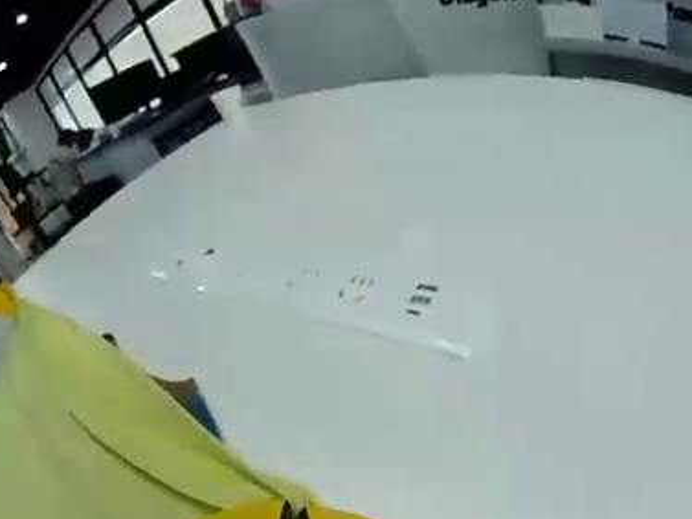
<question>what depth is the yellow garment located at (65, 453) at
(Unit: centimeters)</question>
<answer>16.6 centimeters</answer>
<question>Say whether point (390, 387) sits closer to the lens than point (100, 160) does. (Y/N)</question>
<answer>Y</answer>
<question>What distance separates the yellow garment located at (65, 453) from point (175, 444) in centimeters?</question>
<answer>9.1 centimeters</answer>
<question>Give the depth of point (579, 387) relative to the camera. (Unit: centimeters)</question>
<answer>14.4 centimeters</answer>
